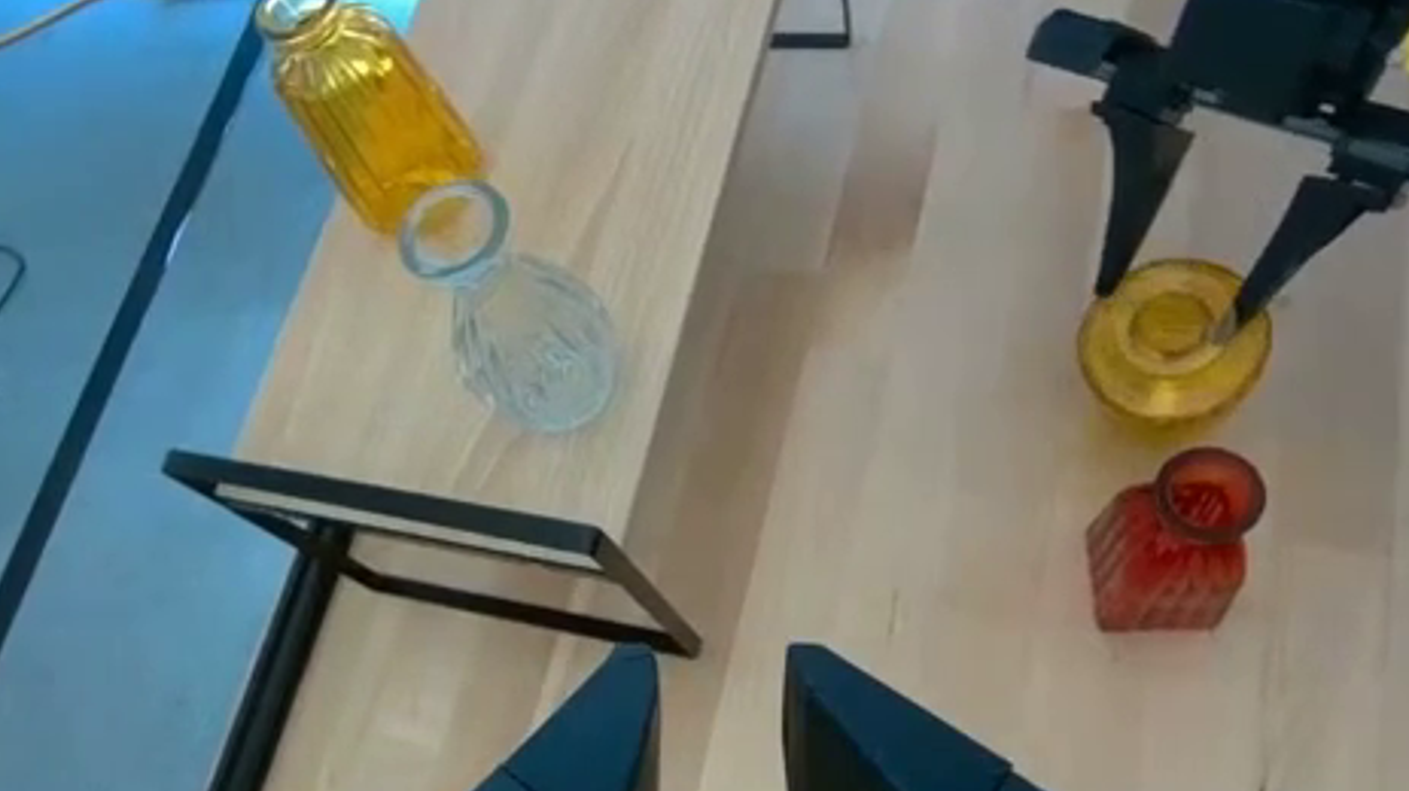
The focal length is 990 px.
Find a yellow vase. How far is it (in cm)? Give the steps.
Position in the image: (1167, 378)
Endpoints: (1124, 283), (1228, 411)
Size in pixels = √((1228 - 1124)² + (411 - 283)²) = 165 px
Real size ≈ 7.3 cm
Depth = focal length · real size / size in pixels = 990 · 7.3 / 165 = 43.8 cm
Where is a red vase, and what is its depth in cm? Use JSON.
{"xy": [1167, 533], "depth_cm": 37.8}
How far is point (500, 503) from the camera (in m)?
0.399
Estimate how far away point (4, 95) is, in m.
2.321
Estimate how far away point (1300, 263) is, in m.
0.372
